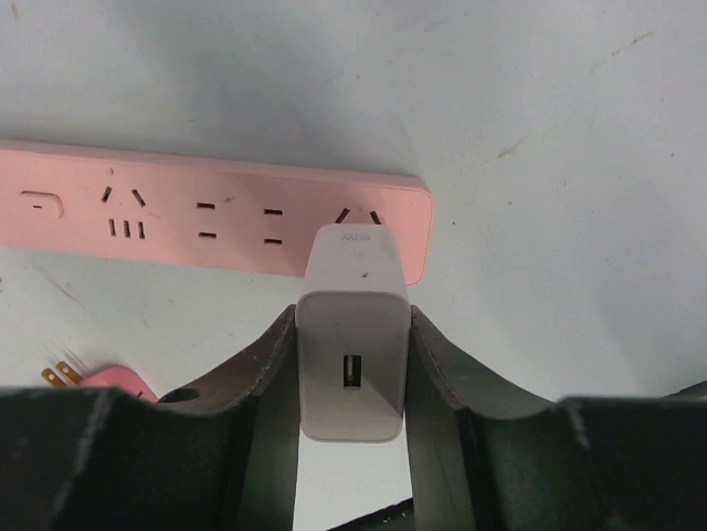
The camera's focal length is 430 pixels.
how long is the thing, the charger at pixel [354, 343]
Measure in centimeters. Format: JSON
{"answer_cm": 7.5}
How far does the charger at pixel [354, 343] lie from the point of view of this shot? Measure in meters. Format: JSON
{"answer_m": 0.119}
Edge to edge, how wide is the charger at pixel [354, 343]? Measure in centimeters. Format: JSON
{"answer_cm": 3.0}
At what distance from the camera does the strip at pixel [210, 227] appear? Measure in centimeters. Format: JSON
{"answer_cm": 18.0}
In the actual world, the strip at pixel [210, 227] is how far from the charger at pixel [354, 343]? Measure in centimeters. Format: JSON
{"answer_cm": 9.4}
